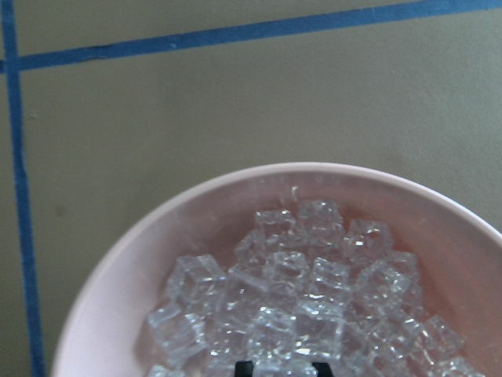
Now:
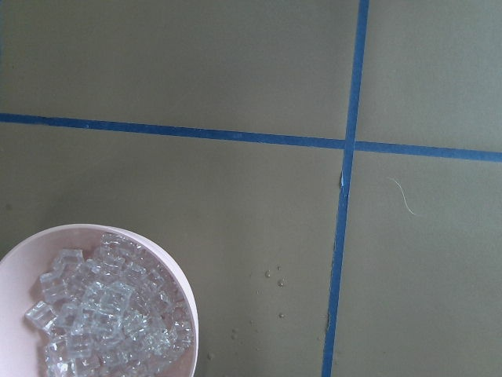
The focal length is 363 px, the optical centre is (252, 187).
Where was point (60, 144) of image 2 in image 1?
[132, 87]
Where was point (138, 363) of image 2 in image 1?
out of view
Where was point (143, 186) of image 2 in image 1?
[289, 128]
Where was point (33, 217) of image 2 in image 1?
[104, 220]
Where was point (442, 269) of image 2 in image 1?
out of view
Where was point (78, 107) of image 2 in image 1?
[152, 17]
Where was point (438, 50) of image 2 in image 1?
out of view
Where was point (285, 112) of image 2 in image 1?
out of view
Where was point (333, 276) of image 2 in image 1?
out of view
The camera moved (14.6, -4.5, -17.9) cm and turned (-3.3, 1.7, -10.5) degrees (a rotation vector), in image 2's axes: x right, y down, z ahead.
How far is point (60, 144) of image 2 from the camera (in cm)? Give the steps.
In image 1: (132, 87)
Lens distortion: small
With the camera's turn undone = (132, 87) rotated by (3.3, -1.7, 10.5) degrees = (140, 41)
Disparity in y = 41 - 144 = -103 px
Pixels from centre = 41 - 187 = -146 px
Depth = (focal length * move down - pixels from centre * move ahead) / disparity = (363 * (-4.5) - (-146) * (-17.9)) / (-103) = (-1633.5 - 2613.4) / (-103) = -4246.9 / (-103) = 41.2 cm
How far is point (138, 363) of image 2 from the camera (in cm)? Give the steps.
In image 1: out of view, so can't triangulate
Depth by eye: about 37.2 cm
